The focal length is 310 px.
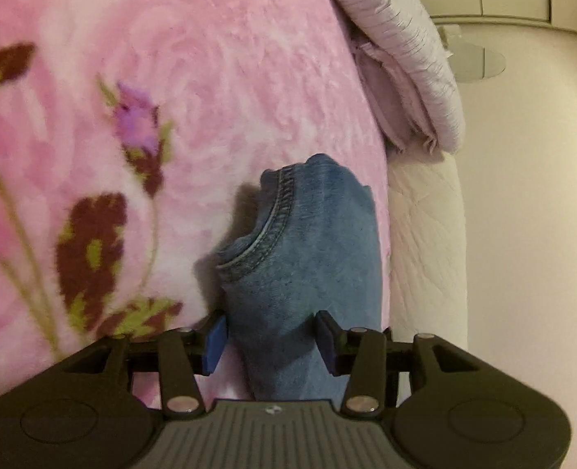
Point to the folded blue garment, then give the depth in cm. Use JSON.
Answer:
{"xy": [307, 268], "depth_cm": 16.5}

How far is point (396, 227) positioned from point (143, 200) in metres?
0.870

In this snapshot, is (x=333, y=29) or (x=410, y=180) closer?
(x=333, y=29)

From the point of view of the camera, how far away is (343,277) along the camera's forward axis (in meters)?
0.201

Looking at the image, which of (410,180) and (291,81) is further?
(410,180)

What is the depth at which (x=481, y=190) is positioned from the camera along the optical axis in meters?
1.041

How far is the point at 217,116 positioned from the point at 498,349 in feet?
3.394

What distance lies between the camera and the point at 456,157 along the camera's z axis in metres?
1.147

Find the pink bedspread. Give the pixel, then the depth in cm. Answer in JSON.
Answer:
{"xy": [238, 83], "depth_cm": 20.0}

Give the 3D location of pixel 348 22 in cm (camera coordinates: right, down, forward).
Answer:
(16.1, -55.3, 65.8)

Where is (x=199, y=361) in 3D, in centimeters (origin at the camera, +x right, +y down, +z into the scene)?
(-2.9, 4.2, 9.3)

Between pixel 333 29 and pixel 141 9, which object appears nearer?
pixel 141 9

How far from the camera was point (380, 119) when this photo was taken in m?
0.881

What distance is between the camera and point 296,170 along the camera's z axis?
168mm

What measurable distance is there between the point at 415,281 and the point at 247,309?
773 millimetres

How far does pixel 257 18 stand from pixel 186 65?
0.488 ft

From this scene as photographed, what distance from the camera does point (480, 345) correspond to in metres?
0.806

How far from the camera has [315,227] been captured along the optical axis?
171 millimetres

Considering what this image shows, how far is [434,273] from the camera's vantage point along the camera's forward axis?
0.815 metres
